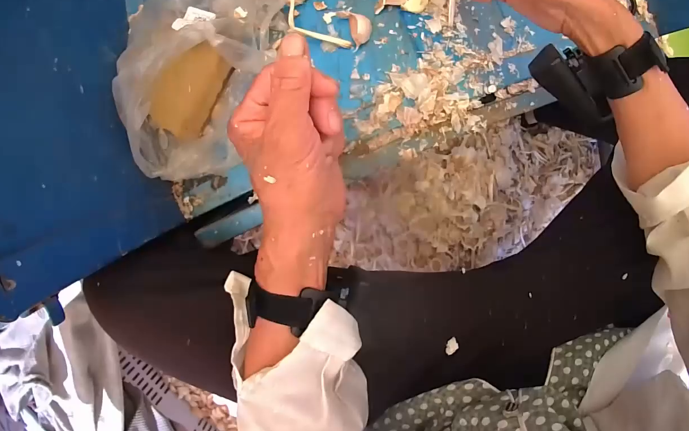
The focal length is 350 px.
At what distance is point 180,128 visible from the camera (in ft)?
0.890

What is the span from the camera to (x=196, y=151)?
28.5 cm

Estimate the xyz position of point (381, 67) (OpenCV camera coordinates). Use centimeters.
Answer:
(3.1, -13.2, 29.0)

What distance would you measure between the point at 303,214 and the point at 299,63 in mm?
84

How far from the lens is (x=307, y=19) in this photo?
0.289 metres

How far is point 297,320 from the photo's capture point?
0.222 meters

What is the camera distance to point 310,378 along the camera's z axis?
213mm

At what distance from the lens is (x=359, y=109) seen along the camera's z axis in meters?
0.298

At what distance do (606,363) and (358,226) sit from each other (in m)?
0.412

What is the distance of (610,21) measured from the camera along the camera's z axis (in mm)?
144

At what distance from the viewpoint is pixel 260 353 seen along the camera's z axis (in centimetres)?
23.0

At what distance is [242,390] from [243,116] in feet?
0.631

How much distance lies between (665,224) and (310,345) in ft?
0.910

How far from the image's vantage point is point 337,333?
0.217 meters

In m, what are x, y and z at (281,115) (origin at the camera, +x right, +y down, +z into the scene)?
(-0.034, -0.051, 0.173)

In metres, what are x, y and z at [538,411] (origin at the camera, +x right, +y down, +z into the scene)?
(0.121, 0.134, 0.178)
